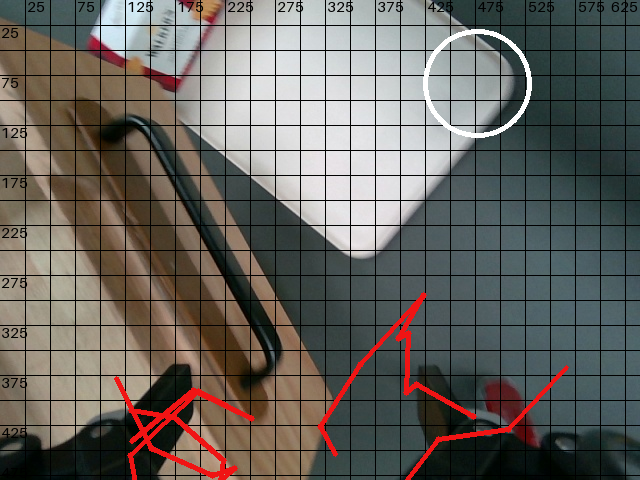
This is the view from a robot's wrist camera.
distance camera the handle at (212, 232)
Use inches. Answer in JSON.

{"answer_in": 8.3}

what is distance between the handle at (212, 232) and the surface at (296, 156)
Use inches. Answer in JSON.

{"answer_in": 10.7}

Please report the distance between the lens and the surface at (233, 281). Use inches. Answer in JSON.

{"answer_in": 8.3}

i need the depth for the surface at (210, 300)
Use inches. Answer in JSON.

{"answer_in": 8.7}

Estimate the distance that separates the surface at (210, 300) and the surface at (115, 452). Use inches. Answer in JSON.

{"answer_in": 5.3}

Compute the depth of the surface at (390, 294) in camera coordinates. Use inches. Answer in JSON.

{"answer_in": 18.6}

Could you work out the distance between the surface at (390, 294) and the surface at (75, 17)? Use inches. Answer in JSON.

{"answer_in": 20.9}

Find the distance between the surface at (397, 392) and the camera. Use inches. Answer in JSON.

{"answer_in": 19.5}

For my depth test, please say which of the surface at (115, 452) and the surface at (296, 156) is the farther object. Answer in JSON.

{"answer": "surface at (296, 156)"}

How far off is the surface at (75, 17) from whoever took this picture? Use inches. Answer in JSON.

{"answer_in": 19.2}

